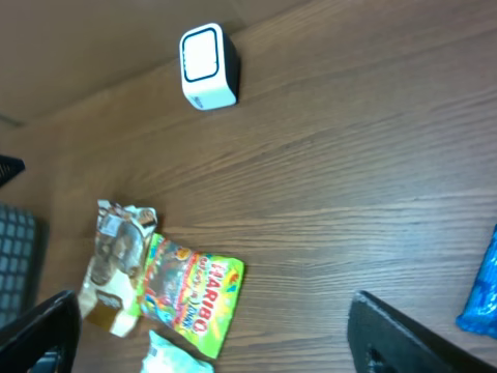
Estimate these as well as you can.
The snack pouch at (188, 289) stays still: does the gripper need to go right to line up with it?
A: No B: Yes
A
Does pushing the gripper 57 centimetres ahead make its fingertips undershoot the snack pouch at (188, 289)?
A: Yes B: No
B
